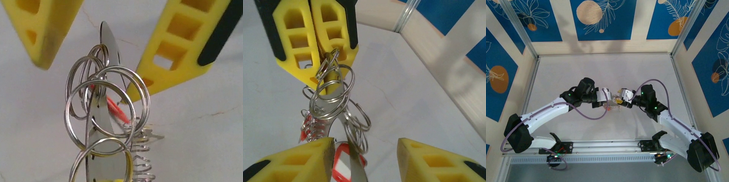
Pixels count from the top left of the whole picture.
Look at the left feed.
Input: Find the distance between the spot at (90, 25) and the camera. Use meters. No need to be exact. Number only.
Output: 0.40
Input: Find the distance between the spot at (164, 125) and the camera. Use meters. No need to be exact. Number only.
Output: 0.29
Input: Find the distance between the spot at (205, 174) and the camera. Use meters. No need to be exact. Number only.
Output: 0.26
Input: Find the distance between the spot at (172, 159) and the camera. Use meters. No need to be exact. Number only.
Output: 0.27
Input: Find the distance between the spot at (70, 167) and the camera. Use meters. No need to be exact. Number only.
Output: 0.30
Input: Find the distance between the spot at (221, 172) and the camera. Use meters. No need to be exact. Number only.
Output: 0.26
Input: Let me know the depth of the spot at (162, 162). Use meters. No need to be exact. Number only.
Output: 0.27
